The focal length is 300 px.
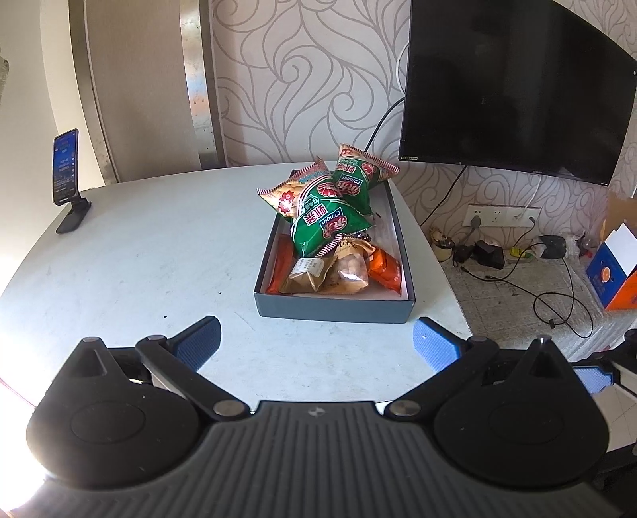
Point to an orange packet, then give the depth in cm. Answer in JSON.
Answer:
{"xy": [383, 267], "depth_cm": 34.2}

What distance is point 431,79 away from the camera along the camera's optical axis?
55.0 cm

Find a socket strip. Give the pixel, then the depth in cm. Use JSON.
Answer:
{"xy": [501, 209], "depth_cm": 87.9}

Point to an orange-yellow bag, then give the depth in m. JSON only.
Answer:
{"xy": [284, 197], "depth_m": 0.386}

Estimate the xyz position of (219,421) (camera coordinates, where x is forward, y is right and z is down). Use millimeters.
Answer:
(56, -22, 38)

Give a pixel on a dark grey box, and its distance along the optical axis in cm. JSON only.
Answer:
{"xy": [335, 309], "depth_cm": 31.4}

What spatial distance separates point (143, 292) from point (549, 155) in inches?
41.16

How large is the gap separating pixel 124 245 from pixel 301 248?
0.315m

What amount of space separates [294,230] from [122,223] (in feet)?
1.186

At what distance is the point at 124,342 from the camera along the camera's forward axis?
0.293m

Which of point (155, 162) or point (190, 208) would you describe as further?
point (155, 162)

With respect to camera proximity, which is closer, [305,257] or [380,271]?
[380,271]

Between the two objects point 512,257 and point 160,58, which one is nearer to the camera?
point 160,58

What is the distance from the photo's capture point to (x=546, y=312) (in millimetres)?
736

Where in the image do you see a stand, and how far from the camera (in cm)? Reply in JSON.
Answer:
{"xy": [74, 217], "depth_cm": 50.0}

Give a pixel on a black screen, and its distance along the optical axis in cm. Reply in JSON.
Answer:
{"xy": [513, 88], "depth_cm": 54.0}

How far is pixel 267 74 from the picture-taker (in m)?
0.614

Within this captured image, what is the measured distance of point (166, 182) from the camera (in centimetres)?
60.6

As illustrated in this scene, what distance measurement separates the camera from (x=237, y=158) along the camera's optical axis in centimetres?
75.7

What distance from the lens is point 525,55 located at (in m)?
0.476

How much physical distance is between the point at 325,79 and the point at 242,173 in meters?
0.302

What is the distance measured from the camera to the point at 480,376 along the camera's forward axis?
0.072m

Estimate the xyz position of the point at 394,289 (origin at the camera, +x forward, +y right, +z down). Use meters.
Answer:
(0.347, 0.093, 0.048)
